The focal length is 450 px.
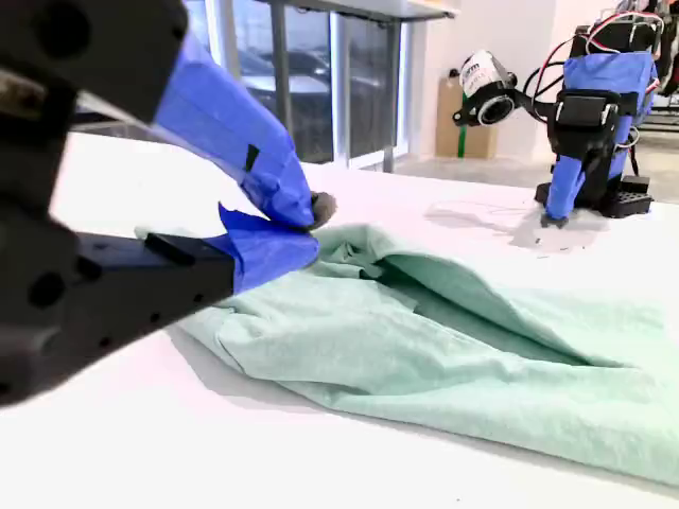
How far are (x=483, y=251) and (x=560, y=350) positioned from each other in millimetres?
161

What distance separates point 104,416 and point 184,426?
0.032m

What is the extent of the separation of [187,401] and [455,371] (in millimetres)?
111

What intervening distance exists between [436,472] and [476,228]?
310 mm

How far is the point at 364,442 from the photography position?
0.553 feet

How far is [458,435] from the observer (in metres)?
0.174

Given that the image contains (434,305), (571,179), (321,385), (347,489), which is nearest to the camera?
(347,489)

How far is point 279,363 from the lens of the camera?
7.50 inches

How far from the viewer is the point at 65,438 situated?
0.544 ft

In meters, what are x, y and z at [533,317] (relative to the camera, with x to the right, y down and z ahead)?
(0.084, 0.040, 0.228)

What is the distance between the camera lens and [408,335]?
20.0 centimetres

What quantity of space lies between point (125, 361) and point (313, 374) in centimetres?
9.3

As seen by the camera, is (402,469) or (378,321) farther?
(378,321)

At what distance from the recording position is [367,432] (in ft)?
0.568

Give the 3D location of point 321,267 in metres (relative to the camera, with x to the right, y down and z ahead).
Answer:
(-0.026, 0.015, 0.285)

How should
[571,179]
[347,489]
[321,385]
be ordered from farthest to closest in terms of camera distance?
1. [571,179]
2. [321,385]
3. [347,489]

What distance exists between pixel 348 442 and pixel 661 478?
10.5 cm

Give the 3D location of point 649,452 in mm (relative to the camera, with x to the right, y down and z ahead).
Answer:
(99, 79, 162)

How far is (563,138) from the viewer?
0.417 metres

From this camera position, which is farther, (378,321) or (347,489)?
(378,321)

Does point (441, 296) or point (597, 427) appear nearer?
point (597, 427)

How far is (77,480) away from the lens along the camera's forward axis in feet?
0.485

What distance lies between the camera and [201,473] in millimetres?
152
